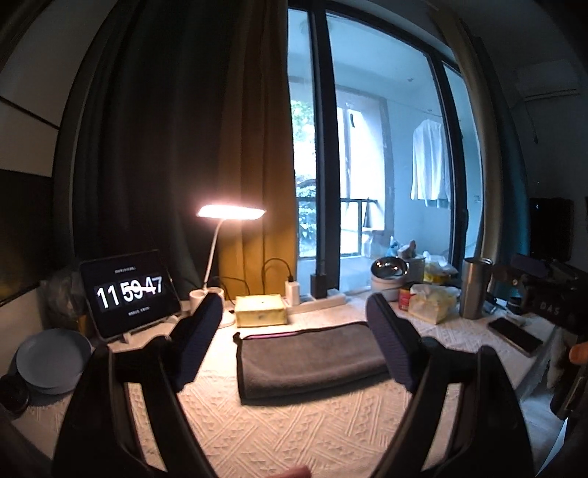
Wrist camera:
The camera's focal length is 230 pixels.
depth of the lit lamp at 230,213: 17.5 inches.
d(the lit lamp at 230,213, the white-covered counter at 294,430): 15.7 inches.
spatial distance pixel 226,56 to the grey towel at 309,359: 33.4 inches.
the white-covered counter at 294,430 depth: 8.3 inches.
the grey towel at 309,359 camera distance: 14.4 inches.
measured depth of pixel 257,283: 25.3 inches.
